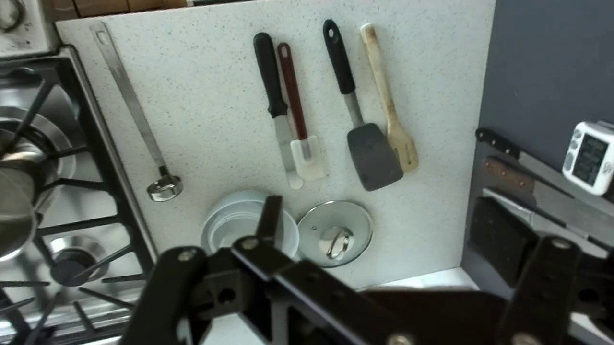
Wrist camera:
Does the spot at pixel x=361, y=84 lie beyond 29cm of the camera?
Yes
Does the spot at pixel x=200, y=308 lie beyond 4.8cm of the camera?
Yes
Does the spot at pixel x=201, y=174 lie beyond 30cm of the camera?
Yes
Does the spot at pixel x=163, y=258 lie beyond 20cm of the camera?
No
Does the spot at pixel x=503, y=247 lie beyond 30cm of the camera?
No
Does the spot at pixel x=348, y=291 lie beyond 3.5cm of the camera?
Yes
